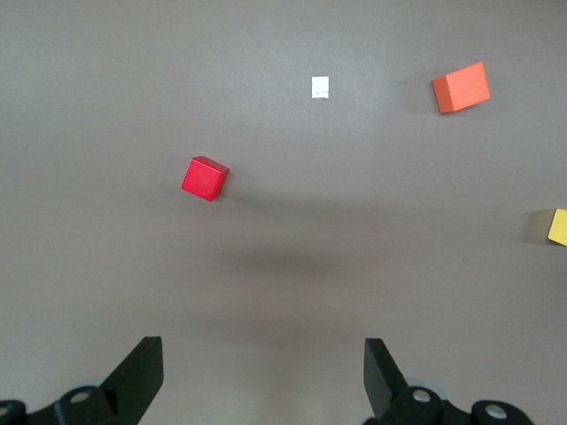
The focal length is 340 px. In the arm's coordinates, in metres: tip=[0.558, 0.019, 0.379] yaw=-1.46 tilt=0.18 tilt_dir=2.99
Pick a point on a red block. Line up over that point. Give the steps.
Red block: at (205, 177)
Where the gripper would land: (290, 193)
Error right in the image: about -0.118 m
Error up in the image: about 0.034 m
Image right, in the arm's axes = (cos(yaw), sin(yaw)) = (cos(-1.46), sin(-1.46)) = (0.111, -0.994)
Image up, in the arm's axes = (-sin(yaw), cos(yaw)) = (0.994, 0.111)
Move = error right * image right + error up * image up = -0.118 * (0.111, -0.994) + 0.034 * (0.994, 0.111) = (0.021, 0.121) m
Goal = tip + move = (0.558, 0.019) + (0.021, 0.121) = (0.579, 0.140) m
Distance to move = sqrt(0.021^2 + 0.121^2) = 0.123 m
Already lined up (within 0.02 m)? 0.123 >= 0.02, so no
